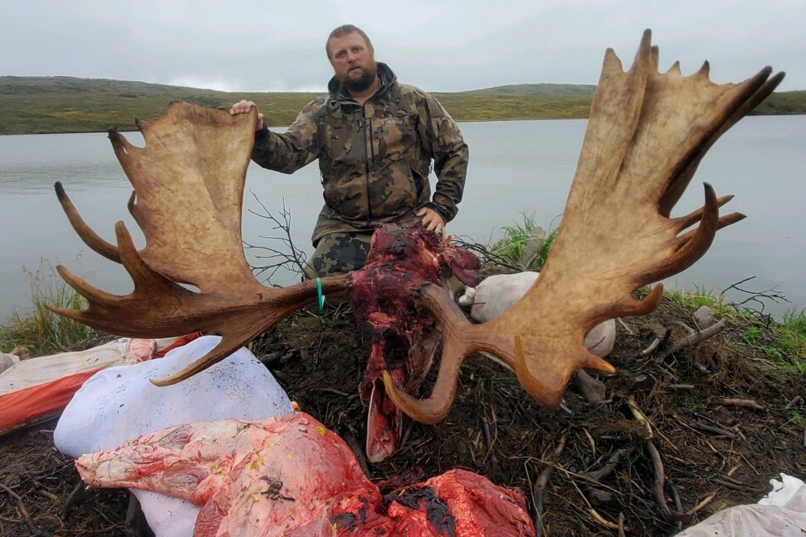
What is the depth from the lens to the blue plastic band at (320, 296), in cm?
213.7
